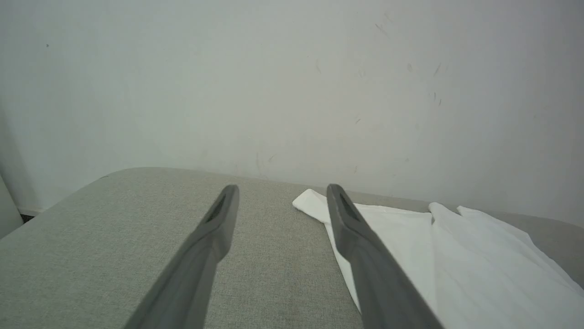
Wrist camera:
[INFO] extra camera distance the surface at (318, 50) compared to the surface at (316, 230): 7 in.
[INFO] depth reading for the surface at (71, 24): 18 in.
[INFO] front-most of the surface at (345, 294), the surface at (264, 115): The surface at (345, 294).
[INFO] depth at the surface at (276, 96): 21 in.
[INFO] the surface at (156, 102) camera distance: 21 in.
[INFO] true distance the surface at (316, 230) to the surface at (71, 24): 27 in.
[INFO] distance between the surface at (156, 102) and the surface at (318, 50): 16 in.
[INFO] distance from the surface at (276, 96) to the surface at (264, 115): 2 in.
